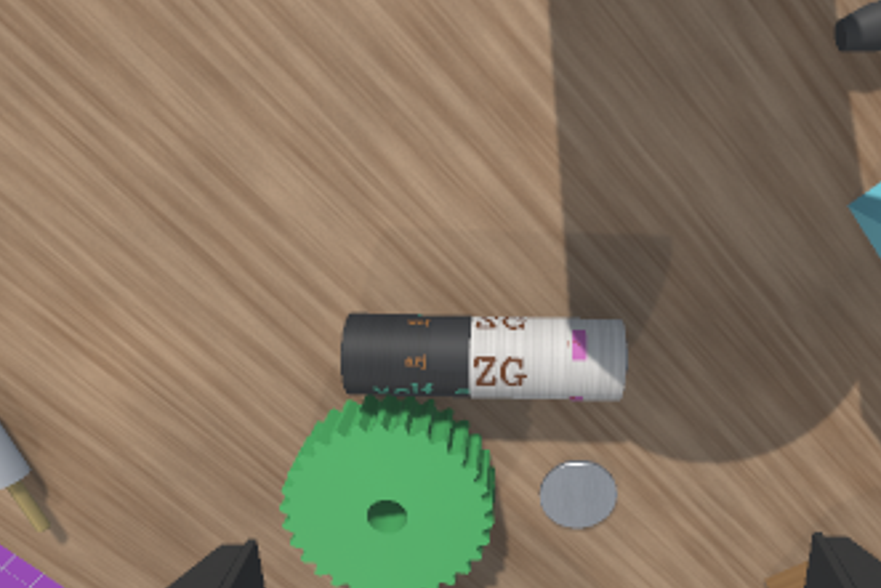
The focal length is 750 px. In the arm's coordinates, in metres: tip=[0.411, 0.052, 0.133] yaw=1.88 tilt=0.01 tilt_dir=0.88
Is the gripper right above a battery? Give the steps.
Battery: at (483, 357)
Where the gripper would land: (531, 368)
Error right in the image ≈ -0.012 m
Error up in the image ≈ 0.003 m
Image right, in the arm's axes = (cos(yaw), sin(yaw)) = (cos(1.88), sin(1.88)) = (-0.304, 0.953)
Image up, in the arm's axes = (-sin(yaw), cos(yaw)) = (-0.953, -0.304)
Move = error right * image right + error up * image up = -0.012 * (-0.304, 0.953) + 0.003 * (-0.953, -0.304) = (0.001, -0.012) m
New position = tip + move = (0.411, 0.052) + (0.001, -0.012) = (0.412, 0.040) m
Length of the move = sqrt(0.001^2 + (-0.012)^2) = 0.012 m
Lined up (within 0.02 m)? 0.012 < 0.02, so yes
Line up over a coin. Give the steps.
Coin: at (578, 493)
Where the gripper would land: (531, 368)
Error right in the image ≈ 0.014 m
Error up in the image ≈ -0.049 m
Image right, in the arm's axes = (cos(yaw), sin(yaw)) = (cos(1.88), sin(1.88)) = (-0.304, 0.953)
Image up, in the arm's axes = (-sin(yaw), cos(yaw)) = (-0.953, -0.304)
Move = error right * image right + error up * image up = 0.014 * (-0.304, 0.953) + (-0.049) * (-0.953, -0.304) = (0.042, 0.028) m
New position = tip + move = (0.411, 0.052) + (0.042, 0.028) = (0.453, 0.080) m
Length of the move = sqrt(0.042^2 + 0.028^2) = 0.050 m
Lined up before the move (within 0.02 m)? 0.050 >= 0.02, so no
